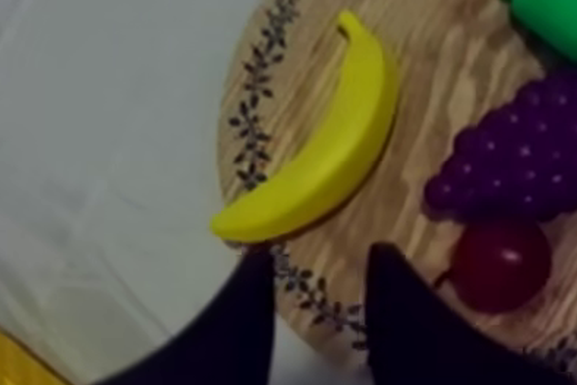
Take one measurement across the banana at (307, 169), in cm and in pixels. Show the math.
True size ≈ 13.4 cm
Edges: (262, 242), (383, 48)
Size in the image = √((383 − 262)² + (242 − 48)²) = 229 px
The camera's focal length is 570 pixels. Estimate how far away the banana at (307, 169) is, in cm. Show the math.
Distance = focal length × true size / size in the image = 570 × 13.4 / 229 = 33.4 cm
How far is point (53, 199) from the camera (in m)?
0.424
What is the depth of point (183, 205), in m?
0.381
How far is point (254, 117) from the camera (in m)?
0.367
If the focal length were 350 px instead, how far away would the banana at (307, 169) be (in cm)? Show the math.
Distance = focal length × true size / size in the image = 350 × 13.4 / 229 = 20.5 cm
